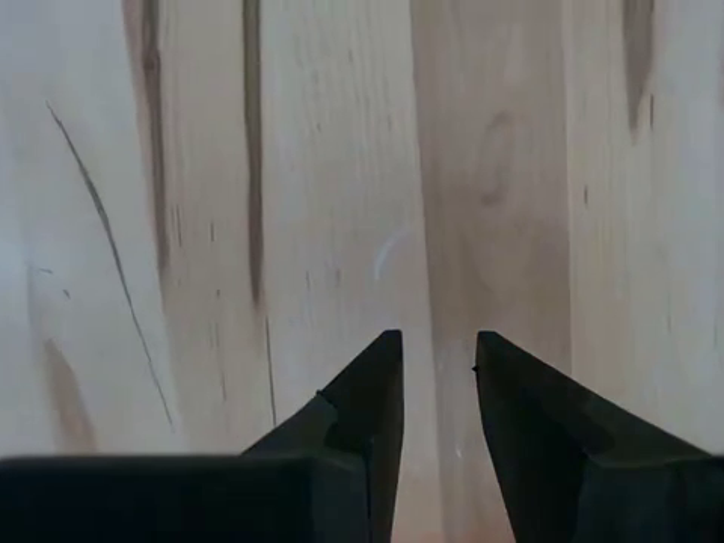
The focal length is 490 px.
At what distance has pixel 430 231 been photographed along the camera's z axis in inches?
5.89

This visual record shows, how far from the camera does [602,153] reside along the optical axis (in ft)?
0.458

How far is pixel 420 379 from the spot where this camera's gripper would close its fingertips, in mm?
51

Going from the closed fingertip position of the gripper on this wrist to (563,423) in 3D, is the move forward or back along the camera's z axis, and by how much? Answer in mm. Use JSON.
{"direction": "back", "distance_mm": 45}

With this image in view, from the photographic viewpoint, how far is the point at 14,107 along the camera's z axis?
0.162 meters

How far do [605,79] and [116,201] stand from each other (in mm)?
155

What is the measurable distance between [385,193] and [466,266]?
3.4cm

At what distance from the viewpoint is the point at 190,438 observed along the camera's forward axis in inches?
6.64

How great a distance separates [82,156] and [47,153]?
0.038 feet

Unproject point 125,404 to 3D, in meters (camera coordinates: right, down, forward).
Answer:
(-0.079, 0.045, 0.170)

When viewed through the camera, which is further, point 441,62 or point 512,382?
point 441,62

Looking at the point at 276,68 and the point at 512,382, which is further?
the point at 276,68

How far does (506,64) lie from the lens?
0.140m

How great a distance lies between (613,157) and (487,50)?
0.049 m

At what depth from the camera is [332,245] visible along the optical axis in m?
0.154

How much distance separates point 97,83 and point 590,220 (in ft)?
0.518

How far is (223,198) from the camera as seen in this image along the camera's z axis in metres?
0.157

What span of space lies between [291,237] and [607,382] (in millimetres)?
109

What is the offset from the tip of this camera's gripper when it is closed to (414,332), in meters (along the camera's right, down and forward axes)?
(-0.002, 0.001, 0.046)

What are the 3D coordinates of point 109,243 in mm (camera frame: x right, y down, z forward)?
(-81, -9, 163)

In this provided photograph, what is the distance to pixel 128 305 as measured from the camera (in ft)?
0.542

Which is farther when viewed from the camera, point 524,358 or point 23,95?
point 23,95

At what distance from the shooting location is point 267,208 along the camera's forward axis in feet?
0.509

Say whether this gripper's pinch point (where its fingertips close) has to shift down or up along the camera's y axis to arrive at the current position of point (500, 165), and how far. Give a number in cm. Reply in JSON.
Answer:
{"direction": "up", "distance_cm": 5.1}

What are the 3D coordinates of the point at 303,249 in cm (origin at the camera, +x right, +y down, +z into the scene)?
(-1.8, -0.7, 15.5)
